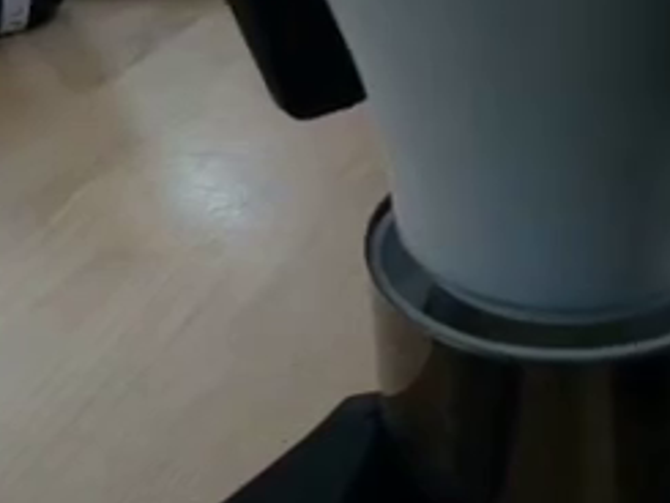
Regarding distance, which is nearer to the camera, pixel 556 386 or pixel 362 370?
pixel 556 386

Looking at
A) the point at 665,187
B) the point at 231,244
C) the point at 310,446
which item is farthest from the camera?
the point at 231,244

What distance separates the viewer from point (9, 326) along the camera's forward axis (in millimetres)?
221

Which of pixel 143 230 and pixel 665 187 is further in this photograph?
pixel 143 230

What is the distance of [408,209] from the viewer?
0.251 ft

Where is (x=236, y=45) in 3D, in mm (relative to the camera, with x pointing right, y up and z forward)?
(-39, 86, 384)

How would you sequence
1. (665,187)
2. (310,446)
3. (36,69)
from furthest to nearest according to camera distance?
(36,69)
(310,446)
(665,187)

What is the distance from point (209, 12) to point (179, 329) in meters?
0.252

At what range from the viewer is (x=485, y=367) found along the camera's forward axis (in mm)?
75

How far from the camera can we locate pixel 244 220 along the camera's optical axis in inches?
9.95

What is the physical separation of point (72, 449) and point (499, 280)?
0.427ft

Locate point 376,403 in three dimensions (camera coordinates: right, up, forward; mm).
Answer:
(5, -18, 103)

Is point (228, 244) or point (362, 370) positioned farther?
point (228, 244)

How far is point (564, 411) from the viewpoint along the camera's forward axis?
7.5 centimetres

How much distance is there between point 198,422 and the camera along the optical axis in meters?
0.182

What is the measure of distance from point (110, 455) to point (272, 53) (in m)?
0.107

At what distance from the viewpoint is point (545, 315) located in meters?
0.074

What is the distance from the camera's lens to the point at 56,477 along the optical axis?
0.574 ft

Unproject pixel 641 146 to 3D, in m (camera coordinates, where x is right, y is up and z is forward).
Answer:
(0.022, 0.008, 0.061)

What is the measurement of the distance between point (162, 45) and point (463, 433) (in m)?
0.340

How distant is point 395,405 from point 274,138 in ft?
0.708

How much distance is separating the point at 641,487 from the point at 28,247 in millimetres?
207

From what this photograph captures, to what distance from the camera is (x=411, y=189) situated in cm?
7.4
